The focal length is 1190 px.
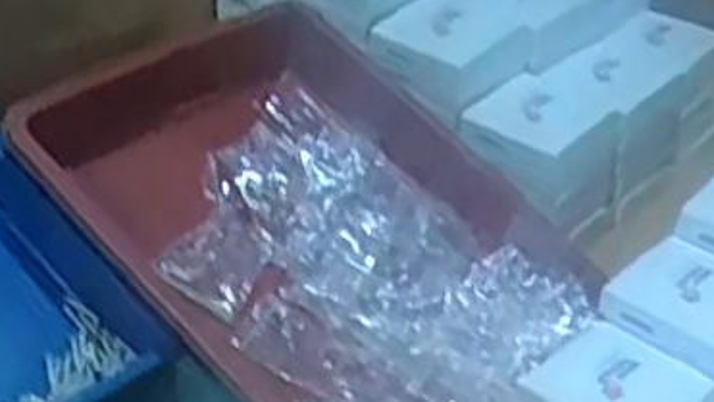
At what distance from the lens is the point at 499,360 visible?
2.395 ft

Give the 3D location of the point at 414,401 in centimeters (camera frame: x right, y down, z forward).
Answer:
(3.5, 12.0, 71.0)

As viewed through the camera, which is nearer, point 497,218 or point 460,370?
point 460,370

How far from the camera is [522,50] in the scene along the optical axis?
85.6 cm

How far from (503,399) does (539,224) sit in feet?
0.449

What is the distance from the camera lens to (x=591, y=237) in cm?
92.4

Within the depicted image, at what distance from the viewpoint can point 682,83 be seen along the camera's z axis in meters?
0.896

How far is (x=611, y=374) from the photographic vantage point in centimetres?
68.1

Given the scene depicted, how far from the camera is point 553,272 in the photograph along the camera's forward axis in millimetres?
781

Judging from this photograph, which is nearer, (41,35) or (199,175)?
(199,175)

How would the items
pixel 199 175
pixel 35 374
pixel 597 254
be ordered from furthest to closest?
1. pixel 597 254
2. pixel 199 175
3. pixel 35 374

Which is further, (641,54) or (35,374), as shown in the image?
(641,54)

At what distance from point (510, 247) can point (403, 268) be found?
0.080m

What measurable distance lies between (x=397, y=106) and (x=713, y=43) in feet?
0.849

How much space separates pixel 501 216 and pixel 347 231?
0.110m

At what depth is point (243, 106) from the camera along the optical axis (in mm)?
814

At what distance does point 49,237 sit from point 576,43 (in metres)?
0.403

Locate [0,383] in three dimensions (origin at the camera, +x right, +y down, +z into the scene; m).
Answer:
(-0.199, 0.103, 0.675)

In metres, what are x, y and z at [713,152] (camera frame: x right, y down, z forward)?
(0.301, -0.041, 0.996)

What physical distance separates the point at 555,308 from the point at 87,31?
44.3 cm

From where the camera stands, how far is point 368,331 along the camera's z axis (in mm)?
733

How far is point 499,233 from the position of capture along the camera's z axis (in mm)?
805

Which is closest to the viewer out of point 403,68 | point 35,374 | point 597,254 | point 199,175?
point 35,374
